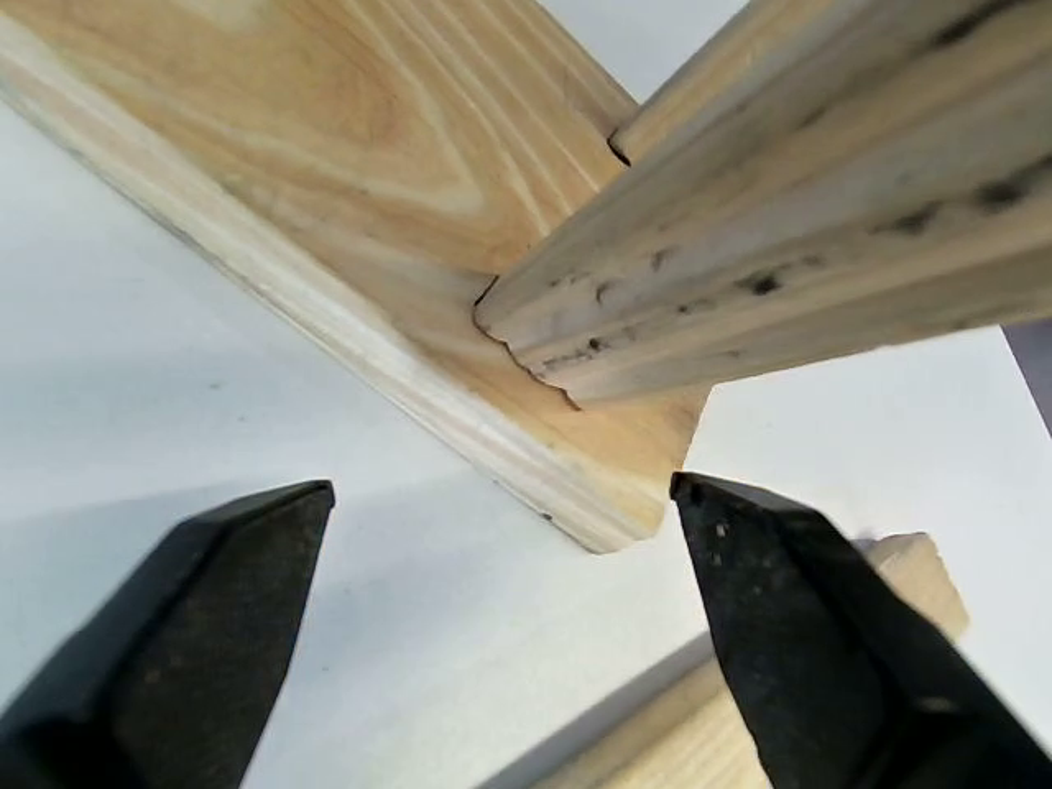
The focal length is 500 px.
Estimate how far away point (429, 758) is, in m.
0.112
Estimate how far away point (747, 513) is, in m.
0.075
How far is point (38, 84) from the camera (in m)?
0.100
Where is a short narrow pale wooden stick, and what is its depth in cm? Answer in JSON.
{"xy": [743, 209], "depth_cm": 6.9}
